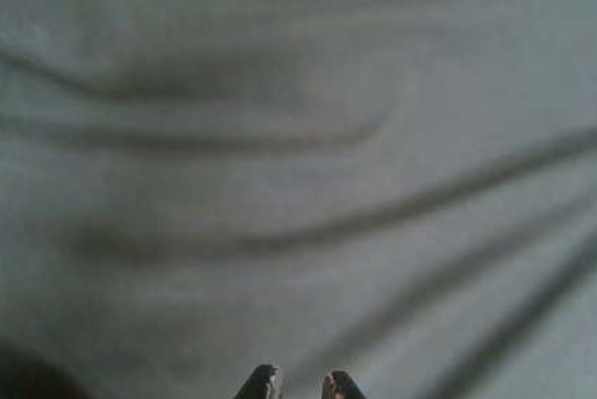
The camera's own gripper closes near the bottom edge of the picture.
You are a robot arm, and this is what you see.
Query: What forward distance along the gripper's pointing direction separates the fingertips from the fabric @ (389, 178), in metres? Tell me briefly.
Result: 0.129 m ahead.
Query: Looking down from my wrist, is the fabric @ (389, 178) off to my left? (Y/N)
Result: N
